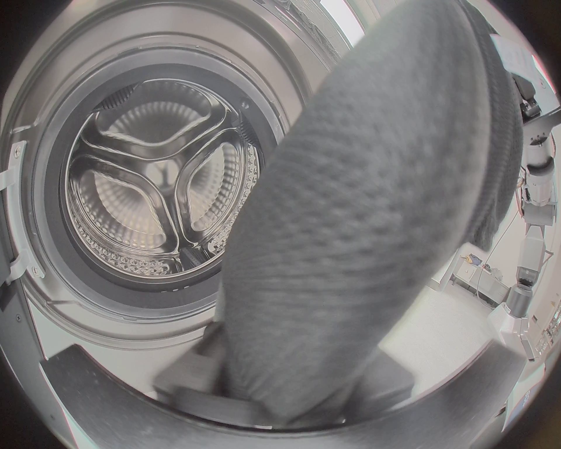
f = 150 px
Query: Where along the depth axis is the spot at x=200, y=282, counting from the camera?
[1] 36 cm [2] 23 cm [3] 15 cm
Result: [2] 23 cm
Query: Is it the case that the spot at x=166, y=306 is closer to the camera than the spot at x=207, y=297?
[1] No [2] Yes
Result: [2] Yes
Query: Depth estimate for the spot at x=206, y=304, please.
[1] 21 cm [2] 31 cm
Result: [1] 21 cm
